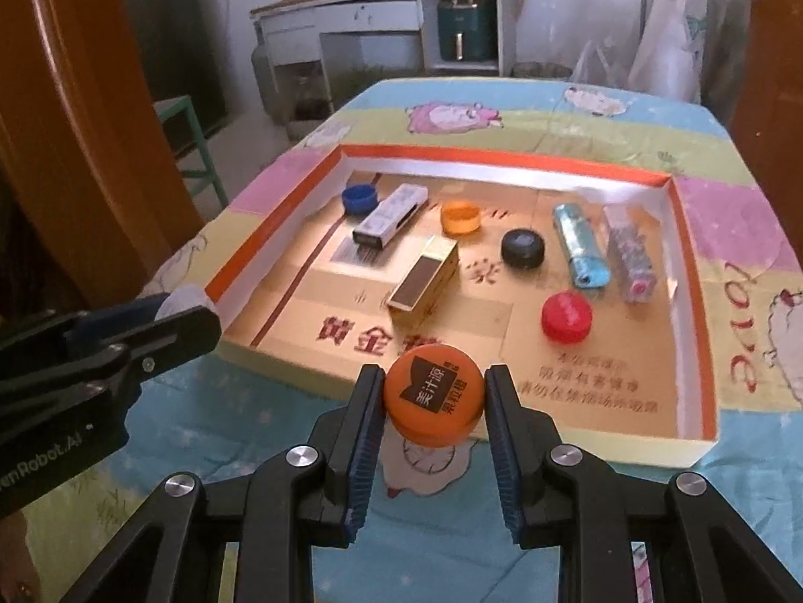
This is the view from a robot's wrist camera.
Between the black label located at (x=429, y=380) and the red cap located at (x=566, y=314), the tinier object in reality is the black label.
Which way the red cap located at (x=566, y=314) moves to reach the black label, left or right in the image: left.
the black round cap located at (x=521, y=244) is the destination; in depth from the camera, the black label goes farther
